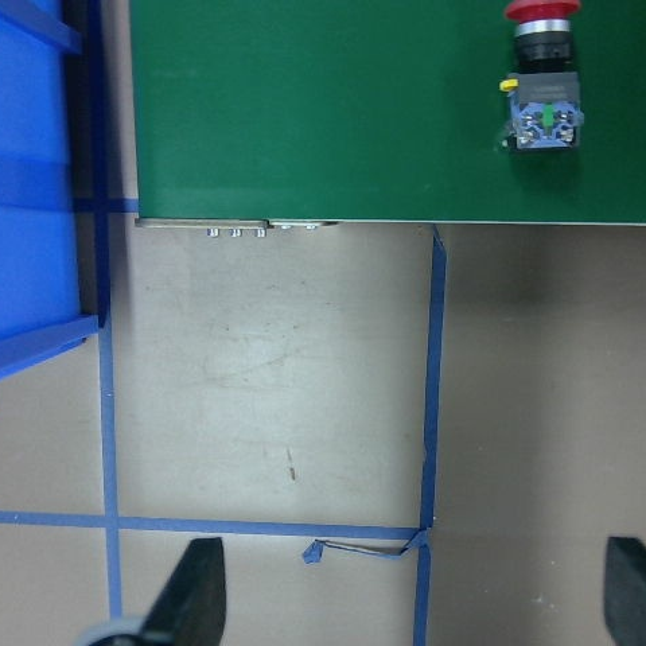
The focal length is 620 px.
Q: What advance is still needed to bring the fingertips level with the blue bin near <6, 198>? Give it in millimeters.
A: 205 mm.
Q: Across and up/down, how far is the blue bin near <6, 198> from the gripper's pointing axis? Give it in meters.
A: 0.222 m to the left, 0.107 m up.
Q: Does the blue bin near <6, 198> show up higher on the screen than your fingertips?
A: Yes.
